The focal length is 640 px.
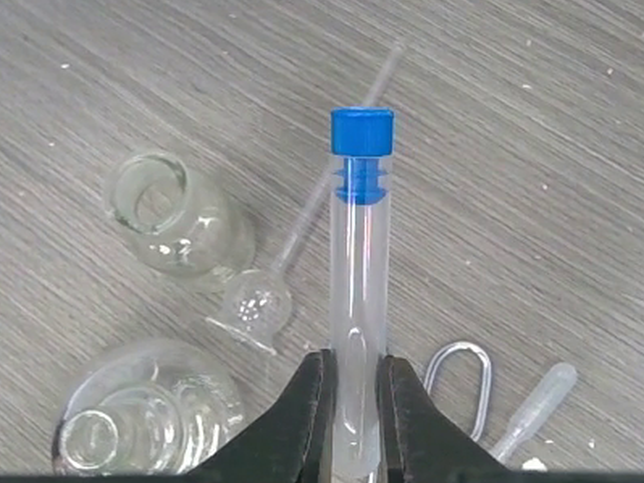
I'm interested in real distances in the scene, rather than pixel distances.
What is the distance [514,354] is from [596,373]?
1.49 inches

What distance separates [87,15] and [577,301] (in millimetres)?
301

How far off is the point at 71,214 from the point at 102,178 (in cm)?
2.4

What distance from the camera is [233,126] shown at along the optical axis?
0.34 m

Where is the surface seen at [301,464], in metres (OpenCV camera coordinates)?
(-0.003, 0.029, 0.081)

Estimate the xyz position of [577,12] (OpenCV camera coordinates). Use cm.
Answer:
(13.2, -11.8, 32.7)

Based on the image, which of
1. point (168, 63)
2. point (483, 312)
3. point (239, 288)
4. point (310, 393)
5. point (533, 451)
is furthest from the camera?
point (168, 63)

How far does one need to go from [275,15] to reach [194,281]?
5.89 inches

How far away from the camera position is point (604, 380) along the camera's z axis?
273mm

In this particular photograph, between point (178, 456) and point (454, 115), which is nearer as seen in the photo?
point (178, 456)

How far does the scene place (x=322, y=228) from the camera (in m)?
0.31

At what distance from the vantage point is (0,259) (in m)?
0.33

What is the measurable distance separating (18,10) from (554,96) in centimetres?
29.6

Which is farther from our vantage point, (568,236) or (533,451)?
(568,236)

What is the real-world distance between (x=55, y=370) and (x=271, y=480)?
0.886 feet

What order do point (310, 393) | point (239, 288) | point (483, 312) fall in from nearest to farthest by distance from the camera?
point (310, 393) → point (483, 312) → point (239, 288)

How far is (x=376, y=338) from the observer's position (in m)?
0.14

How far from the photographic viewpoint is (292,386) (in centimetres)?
11.9

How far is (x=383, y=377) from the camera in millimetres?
124

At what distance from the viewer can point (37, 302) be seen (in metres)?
0.32

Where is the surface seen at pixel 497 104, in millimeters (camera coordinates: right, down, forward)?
(89, -68, 319)

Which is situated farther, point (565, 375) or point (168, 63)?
point (168, 63)

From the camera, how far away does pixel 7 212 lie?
0.34 m
